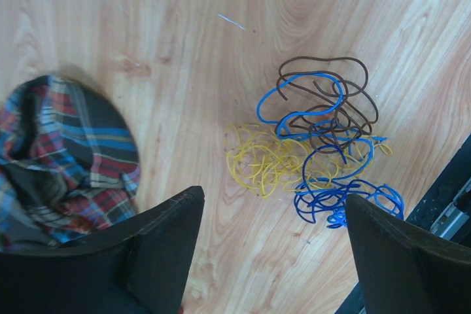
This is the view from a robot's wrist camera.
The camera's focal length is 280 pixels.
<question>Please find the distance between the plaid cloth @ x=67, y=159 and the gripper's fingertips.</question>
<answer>about 9.2 inches</answer>
